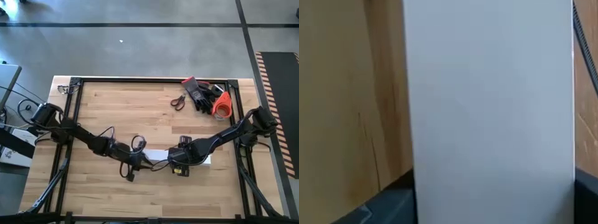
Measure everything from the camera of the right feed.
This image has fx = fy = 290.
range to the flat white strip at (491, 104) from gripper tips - 1.5 inches
